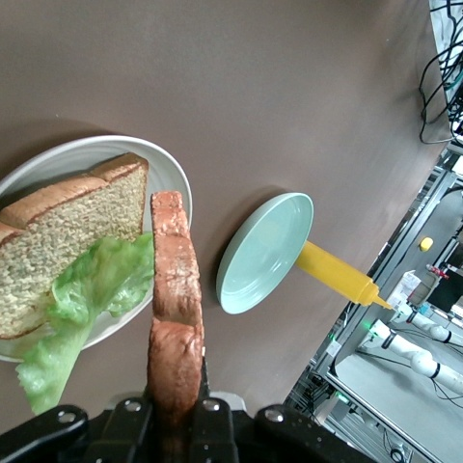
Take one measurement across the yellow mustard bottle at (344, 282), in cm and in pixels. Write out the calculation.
Actual size ≈ 4.5 cm
Edge pixels: (339, 292), (353, 268)
Size in the image = sqrt((353 - 339)^2 + (292 - 268)^2) = 28 px
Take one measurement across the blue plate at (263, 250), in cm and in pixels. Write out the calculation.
Actual size ≈ 18.9 cm
Edge pixels: (222, 306), (304, 194)
Size in the image = sqrt((304 - 222)^2 + (306 - 194)^2) = 139 px
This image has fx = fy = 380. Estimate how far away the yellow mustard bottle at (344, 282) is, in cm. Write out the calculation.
Distance = focal length * actual size / size in the image = 380 * 4.5 / 28 = 61.1 cm
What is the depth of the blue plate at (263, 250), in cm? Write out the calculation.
Distance = focal length * actual size / size in the image = 380 * 18.9 / 139 = 51.7 cm
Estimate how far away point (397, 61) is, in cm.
55.3
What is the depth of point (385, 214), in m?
1.025
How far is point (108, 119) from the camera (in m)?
0.260
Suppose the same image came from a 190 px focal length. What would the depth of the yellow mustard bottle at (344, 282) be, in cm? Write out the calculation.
Distance = focal length * actual size / size in the image = 190 * 4.5 / 28 = 30.5 cm
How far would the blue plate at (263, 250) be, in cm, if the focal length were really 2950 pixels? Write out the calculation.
Distance = focal length * actual size / size in the image = 2950 * 18.9 / 139 = 401.1 cm
